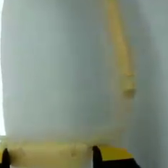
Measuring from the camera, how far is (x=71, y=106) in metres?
0.128

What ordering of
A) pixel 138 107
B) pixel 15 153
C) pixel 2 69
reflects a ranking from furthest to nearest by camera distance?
pixel 138 107, pixel 2 69, pixel 15 153

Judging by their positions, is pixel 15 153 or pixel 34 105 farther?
pixel 34 105

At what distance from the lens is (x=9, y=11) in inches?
5.11

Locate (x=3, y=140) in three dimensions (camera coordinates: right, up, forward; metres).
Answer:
(-0.066, -0.050, 0.111)

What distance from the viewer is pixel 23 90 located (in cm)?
12.1

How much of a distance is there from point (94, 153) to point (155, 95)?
89 mm

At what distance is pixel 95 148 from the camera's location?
10.2 cm

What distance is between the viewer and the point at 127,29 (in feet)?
0.499

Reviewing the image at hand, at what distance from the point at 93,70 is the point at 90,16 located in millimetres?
57

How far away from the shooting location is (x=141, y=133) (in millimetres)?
137

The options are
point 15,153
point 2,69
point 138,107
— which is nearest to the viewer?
point 15,153

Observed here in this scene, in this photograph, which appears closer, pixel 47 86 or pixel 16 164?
pixel 16 164

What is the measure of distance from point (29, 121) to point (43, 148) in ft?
0.090

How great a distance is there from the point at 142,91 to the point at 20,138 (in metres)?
0.120

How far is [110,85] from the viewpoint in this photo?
0.451 feet

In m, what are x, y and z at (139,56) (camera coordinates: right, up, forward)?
(0.058, 0.027, 0.149)

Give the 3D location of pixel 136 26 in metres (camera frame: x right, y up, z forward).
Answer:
(0.061, 0.062, 0.156)

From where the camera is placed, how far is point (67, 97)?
12.8cm

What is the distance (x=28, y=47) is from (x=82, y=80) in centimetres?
5.7

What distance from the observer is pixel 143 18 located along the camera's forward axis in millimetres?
161

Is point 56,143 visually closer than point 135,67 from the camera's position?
Yes

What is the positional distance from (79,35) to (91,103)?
0.209 feet
